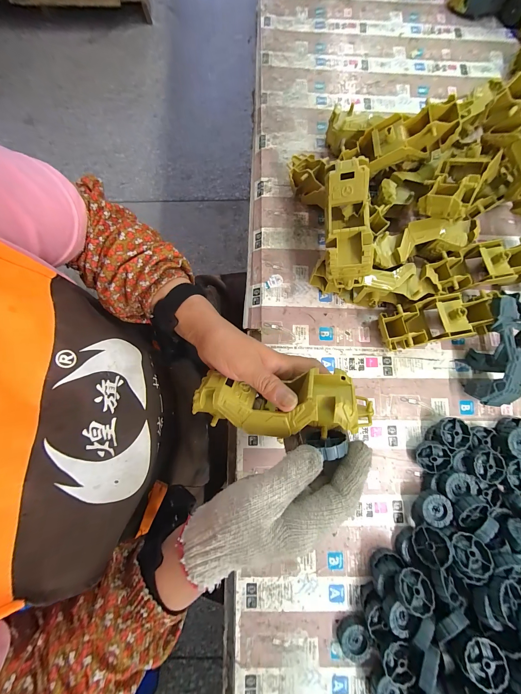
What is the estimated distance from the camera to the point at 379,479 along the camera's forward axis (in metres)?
0.343

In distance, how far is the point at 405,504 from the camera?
0.340 metres

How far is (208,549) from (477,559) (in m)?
0.306

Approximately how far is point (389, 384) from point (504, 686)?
0.306 meters

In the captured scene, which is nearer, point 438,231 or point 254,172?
point 438,231

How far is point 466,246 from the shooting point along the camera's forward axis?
35.9 cm

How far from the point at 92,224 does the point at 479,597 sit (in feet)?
1.962

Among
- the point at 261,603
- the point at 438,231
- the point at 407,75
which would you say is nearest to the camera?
the point at 261,603

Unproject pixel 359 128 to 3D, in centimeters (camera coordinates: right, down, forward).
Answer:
(15.3, -33.6, 39.6)

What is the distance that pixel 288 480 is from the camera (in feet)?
0.694

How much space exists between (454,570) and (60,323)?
488mm

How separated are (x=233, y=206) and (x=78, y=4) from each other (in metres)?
1.654

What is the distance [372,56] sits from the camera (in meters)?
0.503

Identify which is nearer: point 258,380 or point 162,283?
point 258,380

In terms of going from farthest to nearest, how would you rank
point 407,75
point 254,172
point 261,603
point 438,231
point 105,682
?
point 407,75 → point 254,172 → point 438,231 → point 261,603 → point 105,682

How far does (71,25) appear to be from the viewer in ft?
5.218

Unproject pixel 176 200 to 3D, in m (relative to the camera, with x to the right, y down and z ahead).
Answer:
(-0.416, -0.728, 1.276)

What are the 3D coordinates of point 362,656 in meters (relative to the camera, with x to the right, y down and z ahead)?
(0.119, 0.364, 0.303)

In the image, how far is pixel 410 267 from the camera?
0.341 meters

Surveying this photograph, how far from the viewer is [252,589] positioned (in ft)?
1.055

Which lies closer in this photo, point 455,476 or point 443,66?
point 455,476

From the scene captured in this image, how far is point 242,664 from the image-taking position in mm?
309

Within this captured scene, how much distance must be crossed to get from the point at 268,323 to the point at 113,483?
263 millimetres
